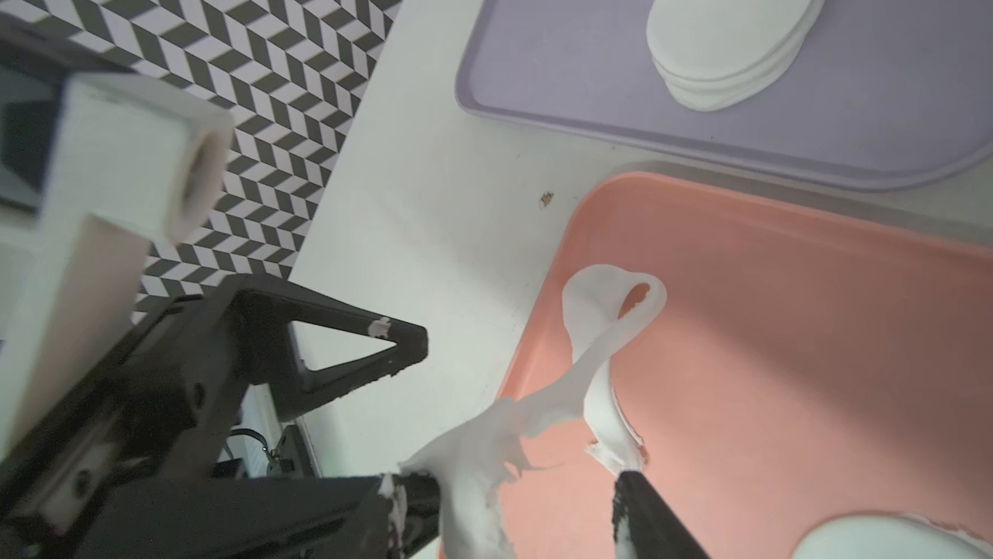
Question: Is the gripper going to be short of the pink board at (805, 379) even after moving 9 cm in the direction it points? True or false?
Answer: false

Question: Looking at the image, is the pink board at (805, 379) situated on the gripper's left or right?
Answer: right

